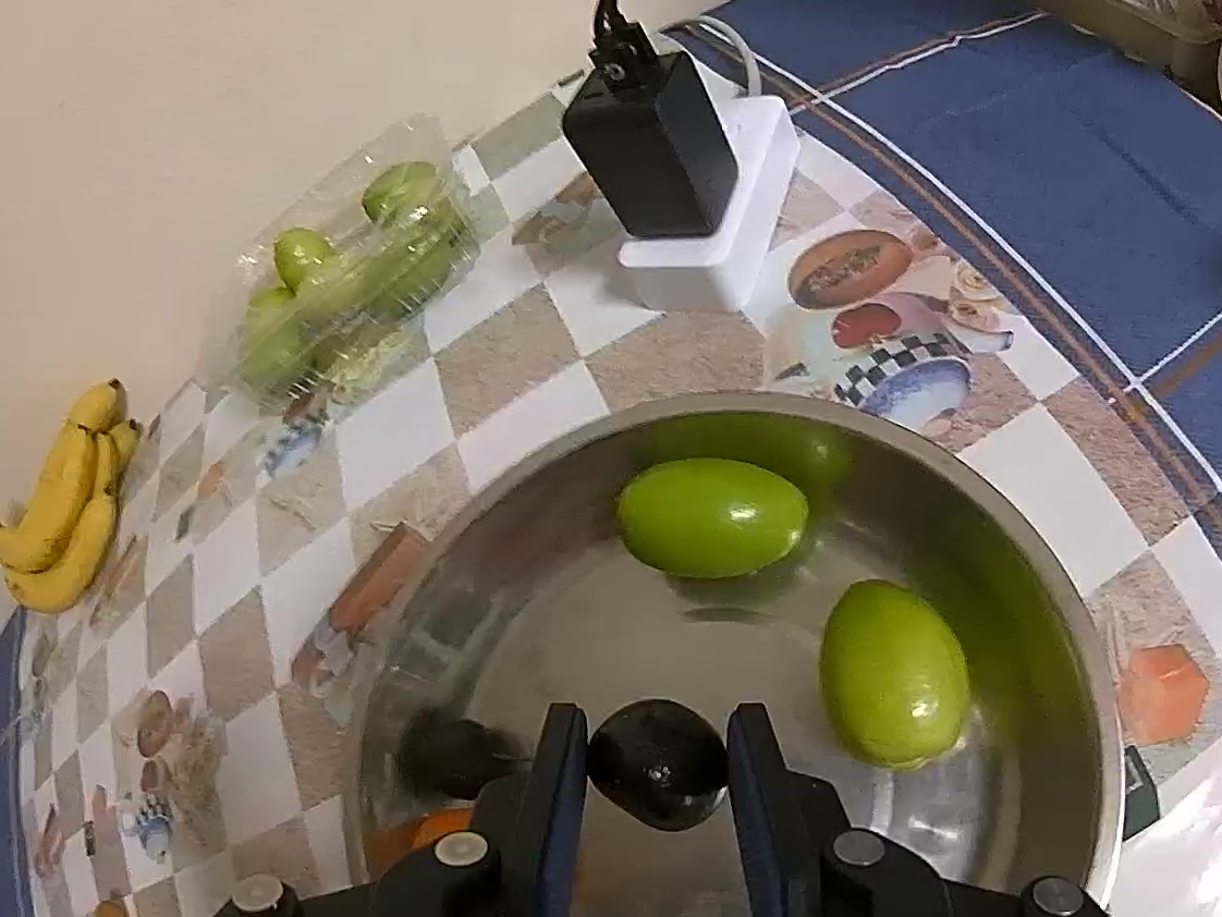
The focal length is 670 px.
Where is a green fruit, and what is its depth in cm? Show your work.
Pixel: (704, 518)
Edges: (619, 518), (806, 518)
Size in pixels = 806 - 619 = 187 px
True size ~ 5.7 cm
Distance = focal length * true size / size in pixels = 670 * 5.7 / 187 = 20.4 cm
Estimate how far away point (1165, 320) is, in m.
0.183
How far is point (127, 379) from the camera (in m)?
0.418
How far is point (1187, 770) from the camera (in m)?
0.139
